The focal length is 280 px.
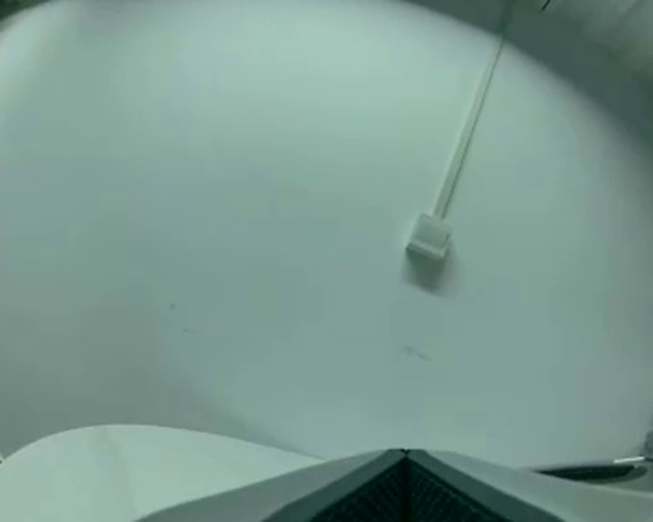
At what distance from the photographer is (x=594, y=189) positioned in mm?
616

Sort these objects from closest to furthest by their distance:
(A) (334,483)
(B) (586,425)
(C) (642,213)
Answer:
(A) (334,483)
(B) (586,425)
(C) (642,213)

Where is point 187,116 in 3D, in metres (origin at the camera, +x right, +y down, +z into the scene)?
(-0.388, -0.396, 0.750)

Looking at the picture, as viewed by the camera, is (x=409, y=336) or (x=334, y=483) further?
(x=409, y=336)

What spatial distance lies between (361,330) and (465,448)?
0.393 m

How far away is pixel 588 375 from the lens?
0.516 meters

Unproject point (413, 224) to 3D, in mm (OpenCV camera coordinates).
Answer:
(198, -89, 637)

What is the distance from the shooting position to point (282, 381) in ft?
1.961

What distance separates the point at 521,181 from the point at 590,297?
1.263ft

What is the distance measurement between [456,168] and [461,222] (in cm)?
14.5

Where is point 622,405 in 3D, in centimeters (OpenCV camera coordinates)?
(87.9, 41.8, 47.8)

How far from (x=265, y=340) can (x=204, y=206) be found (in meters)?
0.351

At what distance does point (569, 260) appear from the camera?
584 millimetres

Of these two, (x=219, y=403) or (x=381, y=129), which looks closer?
(x=219, y=403)

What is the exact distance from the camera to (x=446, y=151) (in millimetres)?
666

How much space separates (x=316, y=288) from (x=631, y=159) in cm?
115.9

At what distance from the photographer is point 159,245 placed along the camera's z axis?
68.5 cm

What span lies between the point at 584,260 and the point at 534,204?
224 mm

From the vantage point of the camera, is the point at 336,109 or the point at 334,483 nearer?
the point at 334,483

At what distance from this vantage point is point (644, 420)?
450 mm

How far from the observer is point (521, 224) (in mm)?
615

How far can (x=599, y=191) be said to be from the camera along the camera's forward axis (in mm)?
614

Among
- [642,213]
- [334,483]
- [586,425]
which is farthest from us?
[642,213]
